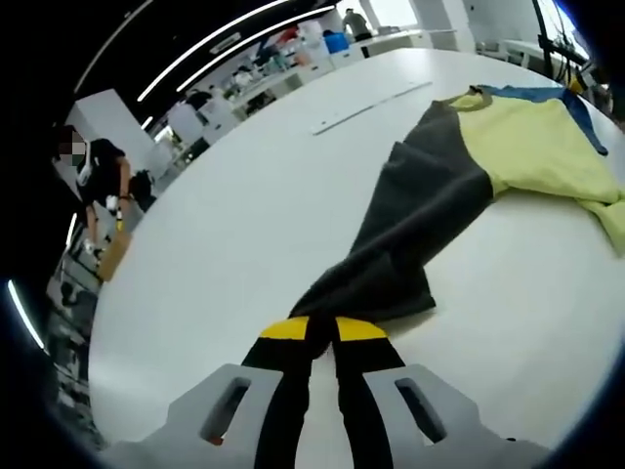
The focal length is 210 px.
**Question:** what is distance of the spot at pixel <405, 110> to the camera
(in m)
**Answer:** I'd estimate 0.277 meters.

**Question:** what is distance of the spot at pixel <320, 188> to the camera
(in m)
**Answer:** I'd estimate 0.244 meters.

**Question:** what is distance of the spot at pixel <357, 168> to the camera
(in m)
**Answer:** I'd estimate 0.236 meters.

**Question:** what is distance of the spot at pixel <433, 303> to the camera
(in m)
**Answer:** I'd estimate 0.114 meters.

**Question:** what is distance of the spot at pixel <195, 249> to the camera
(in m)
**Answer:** I'd estimate 0.301 meters.

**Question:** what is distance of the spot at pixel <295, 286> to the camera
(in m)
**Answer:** I'd estimate 0.177 meters.

